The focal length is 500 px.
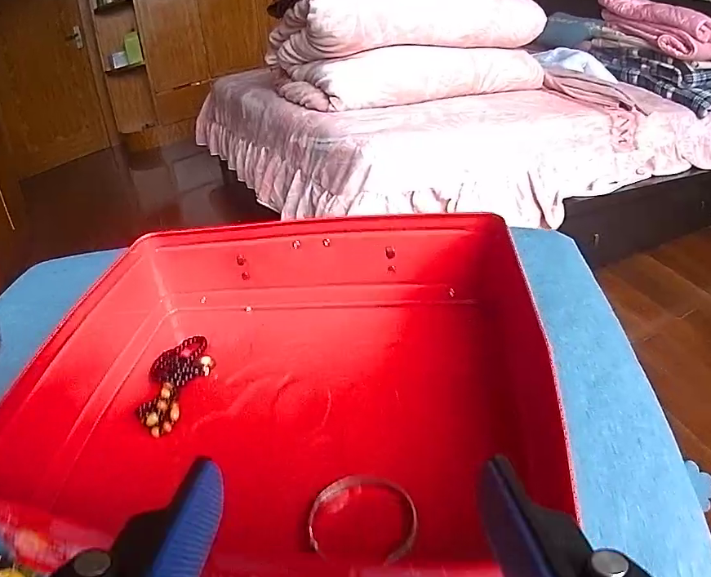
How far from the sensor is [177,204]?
228.0cm

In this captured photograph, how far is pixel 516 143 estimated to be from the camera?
100.5cm

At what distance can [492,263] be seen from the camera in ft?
0.994

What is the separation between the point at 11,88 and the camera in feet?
9.517

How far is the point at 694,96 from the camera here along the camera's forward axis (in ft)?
4.034

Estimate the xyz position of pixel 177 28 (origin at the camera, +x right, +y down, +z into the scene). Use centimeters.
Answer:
(-114.3, -173.1, 283.4)

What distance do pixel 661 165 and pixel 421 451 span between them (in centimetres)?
137.0

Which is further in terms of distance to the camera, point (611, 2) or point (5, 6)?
point (5, 6)

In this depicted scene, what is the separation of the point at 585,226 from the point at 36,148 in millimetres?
3741

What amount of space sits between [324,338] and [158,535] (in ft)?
0.811

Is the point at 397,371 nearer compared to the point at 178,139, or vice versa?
the point at 397,371

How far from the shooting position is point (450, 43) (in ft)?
3.670

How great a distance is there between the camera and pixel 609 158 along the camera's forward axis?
112.6 centimetres

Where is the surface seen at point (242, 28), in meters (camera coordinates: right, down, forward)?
(-0.742, -1.769, 3.010)

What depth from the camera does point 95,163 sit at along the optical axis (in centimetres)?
327.4

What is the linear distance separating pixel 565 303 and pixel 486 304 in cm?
6.3

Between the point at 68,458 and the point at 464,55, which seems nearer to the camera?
the point at 68,458

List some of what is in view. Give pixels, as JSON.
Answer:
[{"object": "silver bangle", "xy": [363, 517]}]
